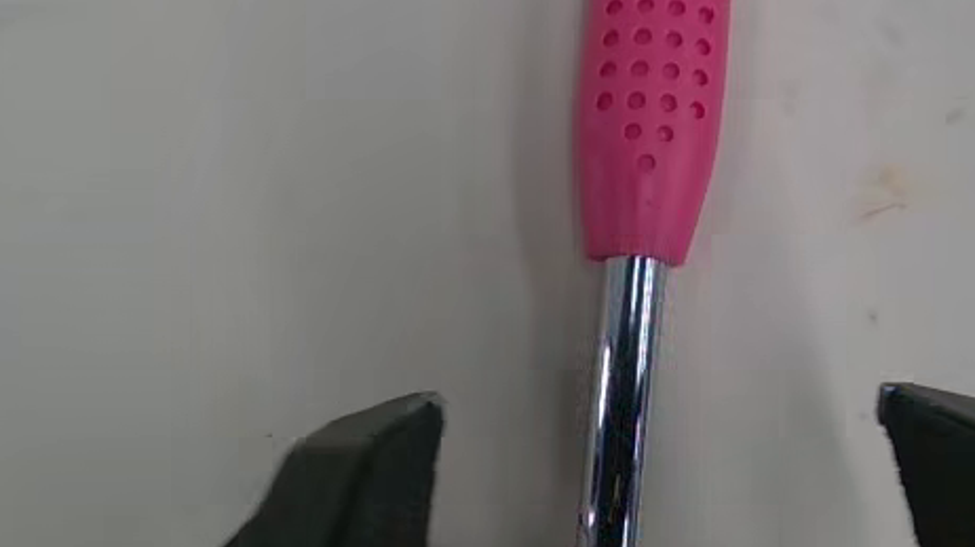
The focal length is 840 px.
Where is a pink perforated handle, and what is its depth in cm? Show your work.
Position in the image: (653, 72)
Opposite edges: (587, 36), (727, 50)
Span in the image = √((727 - 587)² + (50 - 36)²) = 141 px
True span ≈ 2.1 cm
Depth = focal length · true span / span in the image = 840 · 2.1 / 141 = 12.5 cm
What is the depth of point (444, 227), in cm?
12.8
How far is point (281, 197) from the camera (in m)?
0.127
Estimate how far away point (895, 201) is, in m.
0.130
